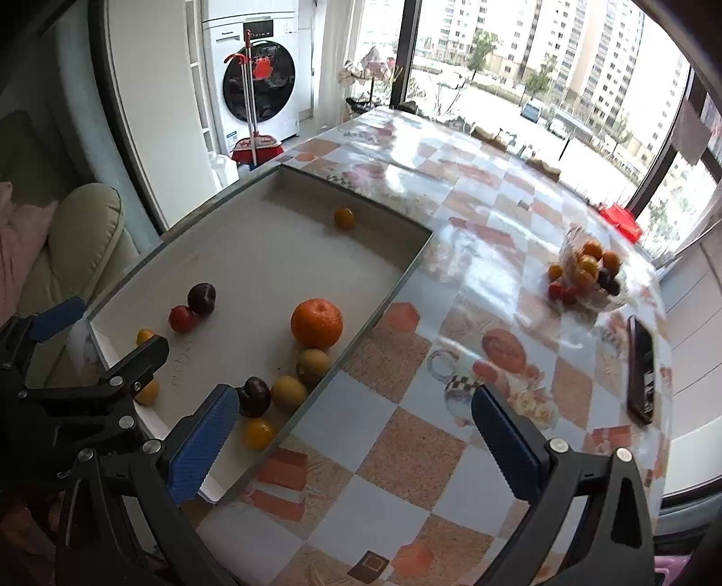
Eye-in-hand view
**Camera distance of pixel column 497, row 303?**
~25.0 cm

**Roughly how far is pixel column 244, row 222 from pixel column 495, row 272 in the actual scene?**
~27.9 cm

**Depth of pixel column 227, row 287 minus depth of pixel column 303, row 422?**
~5.0 cm

